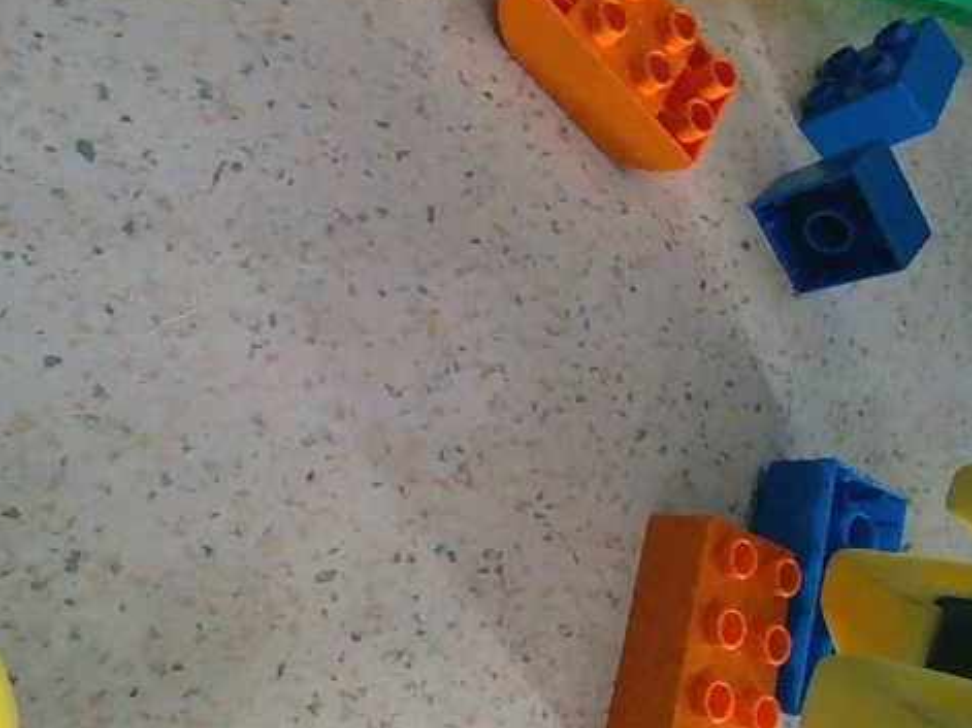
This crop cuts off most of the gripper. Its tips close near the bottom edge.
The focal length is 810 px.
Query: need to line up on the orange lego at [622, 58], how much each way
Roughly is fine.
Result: Right 49 millimetres and up 59 millimetres
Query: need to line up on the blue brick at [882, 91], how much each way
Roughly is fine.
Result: Right 133 millimetres and up 48 millimetres
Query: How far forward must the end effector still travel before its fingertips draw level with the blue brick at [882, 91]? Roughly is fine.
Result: 174 millimetres
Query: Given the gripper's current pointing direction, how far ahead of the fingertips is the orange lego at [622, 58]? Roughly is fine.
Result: 136 millimetres
